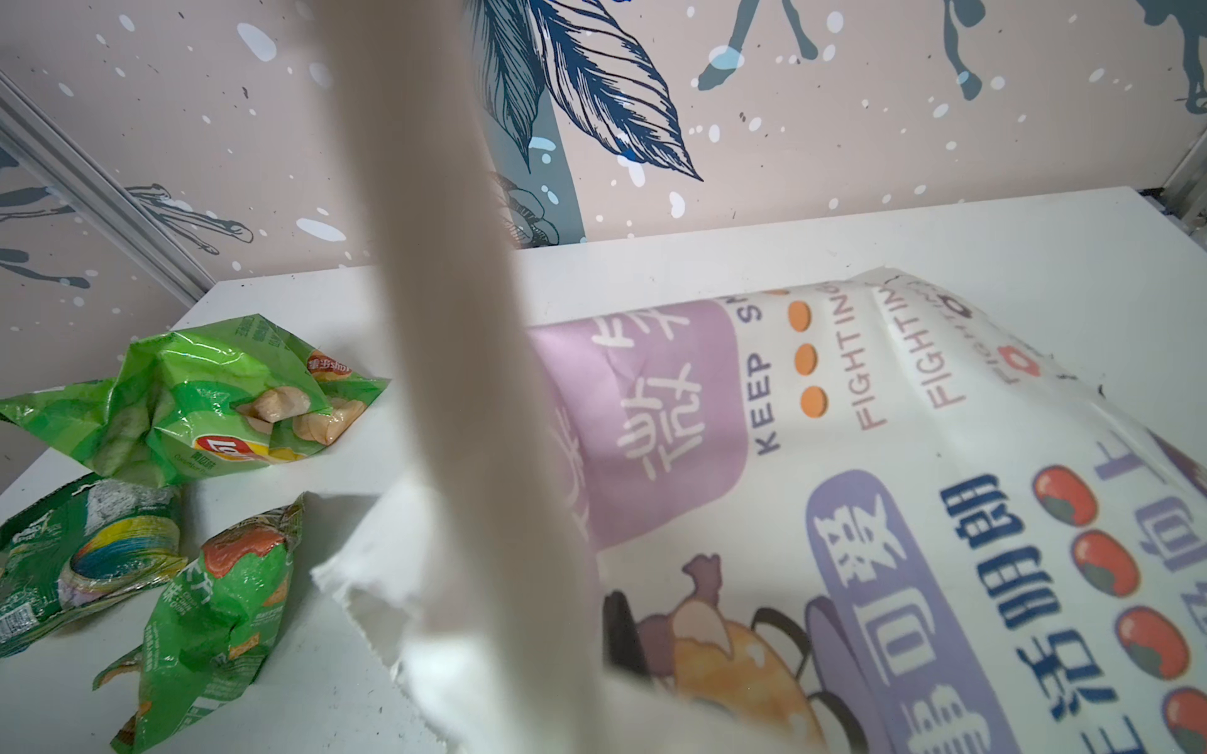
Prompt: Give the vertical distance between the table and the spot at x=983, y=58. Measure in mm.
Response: 111 millimetres

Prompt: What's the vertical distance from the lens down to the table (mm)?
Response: 279 millimetres

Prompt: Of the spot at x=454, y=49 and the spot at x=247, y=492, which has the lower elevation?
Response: The spot at x=247, y=492

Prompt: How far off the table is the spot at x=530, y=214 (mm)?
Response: 30 millimetres

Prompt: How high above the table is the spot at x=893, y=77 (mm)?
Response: 108 millimetres

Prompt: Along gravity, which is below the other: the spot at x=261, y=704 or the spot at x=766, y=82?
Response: The spot at x=261, y=704

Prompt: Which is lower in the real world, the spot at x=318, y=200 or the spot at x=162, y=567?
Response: The spot at x=162, y=567

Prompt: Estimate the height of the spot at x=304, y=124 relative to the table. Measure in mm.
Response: 162 millimetres

